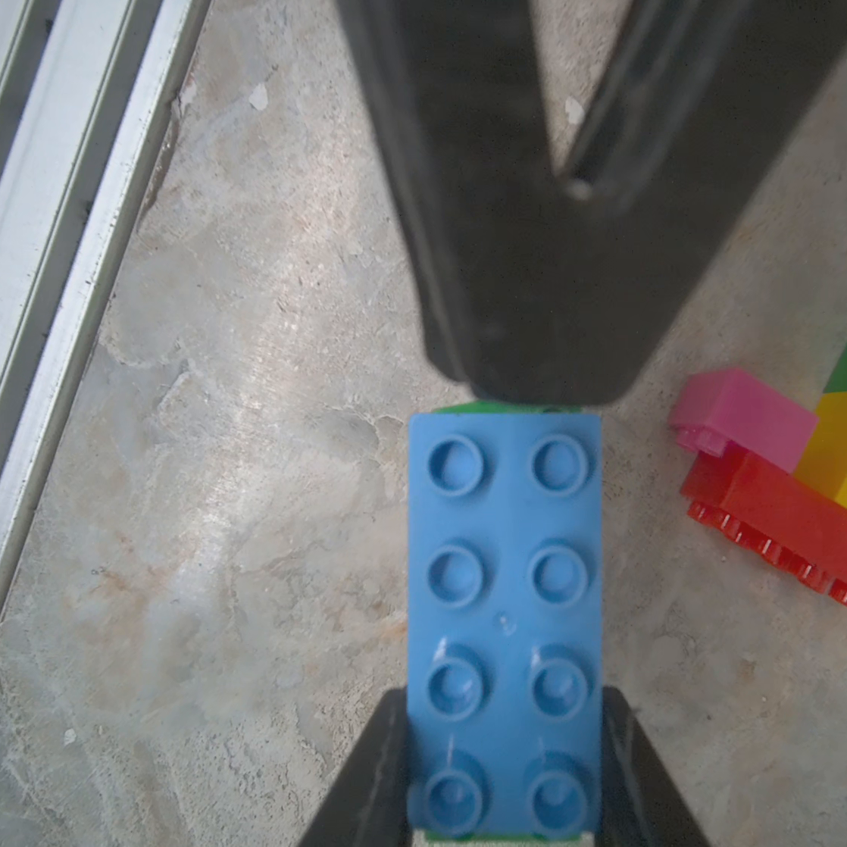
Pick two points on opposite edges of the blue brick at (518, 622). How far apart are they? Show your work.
Real size ~ 3.2 cm
Edge pixels: (408, 621), (601, 623)
Size in pixels = sqrt((601 - 408)**2 + (623 - 621)**2) = 193 px
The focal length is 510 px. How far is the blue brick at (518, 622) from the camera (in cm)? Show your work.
Distance = focal length * real size / size in pixels = 510 * 3.2 / 193 = 8.5 cm
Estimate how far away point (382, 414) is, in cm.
18.5
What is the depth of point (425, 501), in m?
0.086
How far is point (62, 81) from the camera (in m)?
0.176
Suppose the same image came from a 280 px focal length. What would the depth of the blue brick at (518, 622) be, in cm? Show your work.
Distance = focal length * real size / size in pixels = 280 * 3.2 / 193 = 4.6 cm
